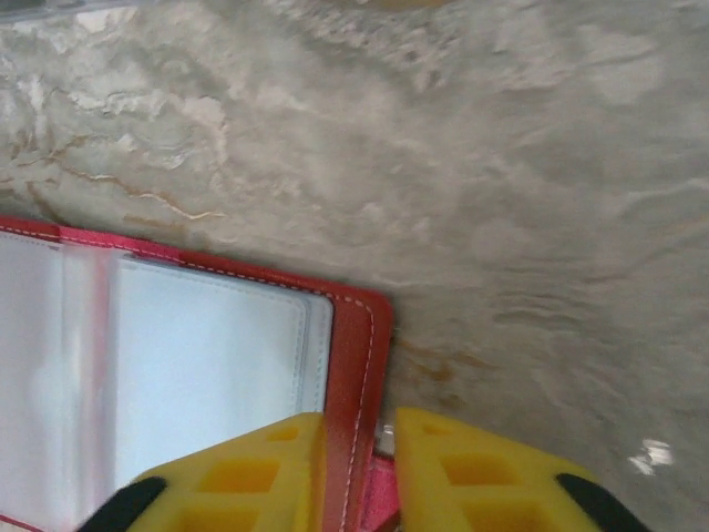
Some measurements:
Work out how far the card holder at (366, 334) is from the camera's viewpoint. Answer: 0.100 m.
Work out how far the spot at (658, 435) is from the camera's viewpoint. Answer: 0.085 m.
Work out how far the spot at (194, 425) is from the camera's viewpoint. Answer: 0.116 m.
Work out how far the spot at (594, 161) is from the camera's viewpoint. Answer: 0.082 m.
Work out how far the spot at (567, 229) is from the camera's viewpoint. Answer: 0.085 m.
